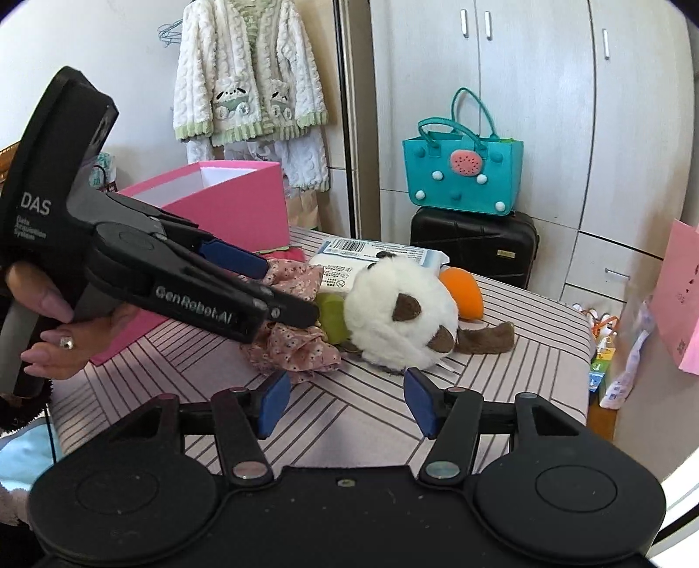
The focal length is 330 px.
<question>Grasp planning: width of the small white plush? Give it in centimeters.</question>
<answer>7.0</answer>
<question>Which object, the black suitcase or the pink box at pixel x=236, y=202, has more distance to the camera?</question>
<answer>black suitcase</answer>
